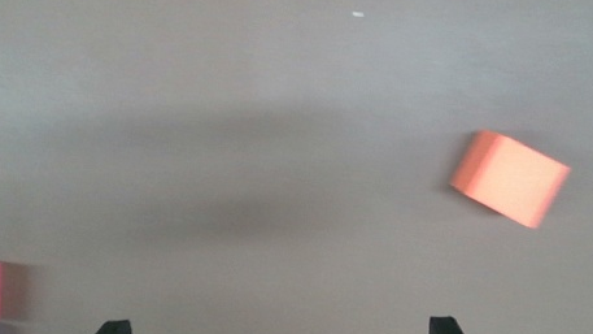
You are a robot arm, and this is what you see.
### If the orange cube at (506, 174) were dragged vertically to the bottom of the photo, would the bottom-right quarter contain it?
yes

### Would pulling the orange cube at (506, 174) to the left bring it closer to the centre of the photo?
yes

